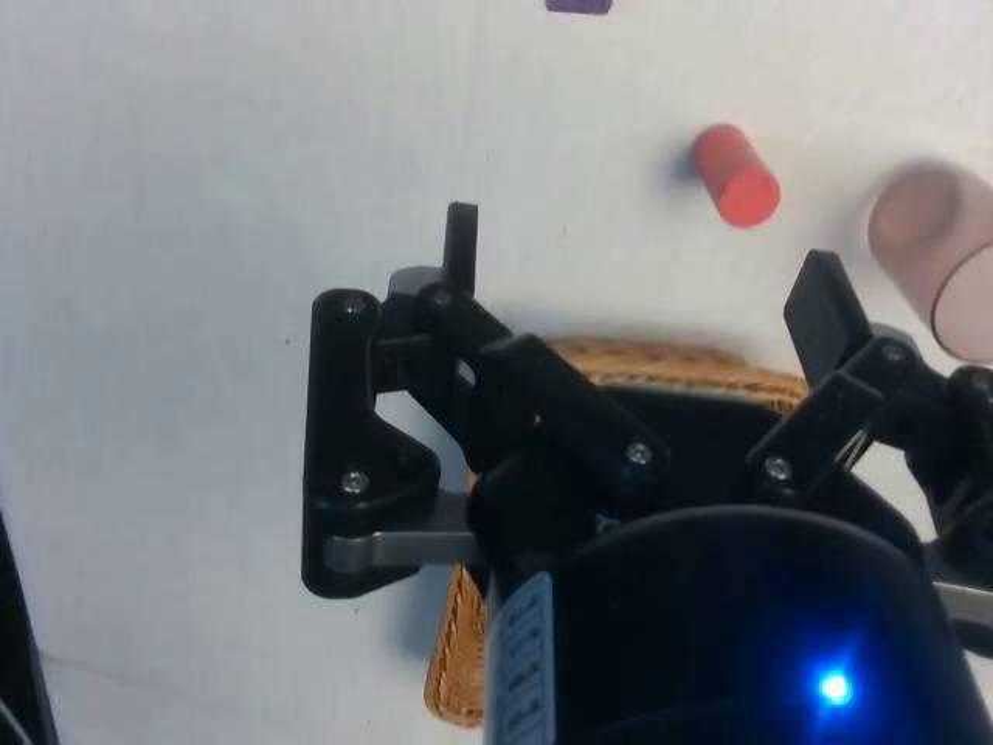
**Do you know how wide the upright red cylinder is?**
2.7 cm

